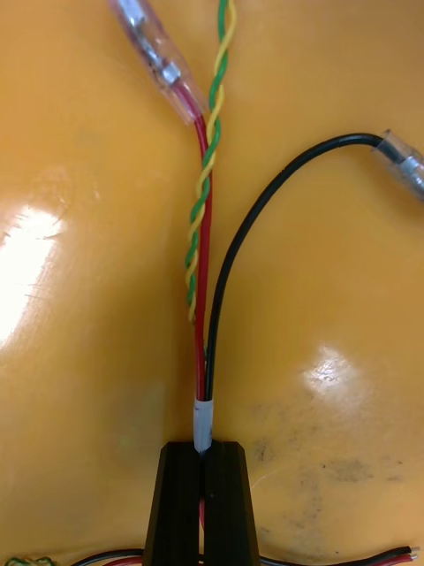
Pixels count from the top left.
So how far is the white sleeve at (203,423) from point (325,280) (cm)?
4.6cm
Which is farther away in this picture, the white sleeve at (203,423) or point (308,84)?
the white sleeve at (203,423)
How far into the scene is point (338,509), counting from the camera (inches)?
4.3in
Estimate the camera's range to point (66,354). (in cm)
8.1cm
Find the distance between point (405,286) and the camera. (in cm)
7.7cm
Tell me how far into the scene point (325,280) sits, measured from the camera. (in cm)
7.6cm
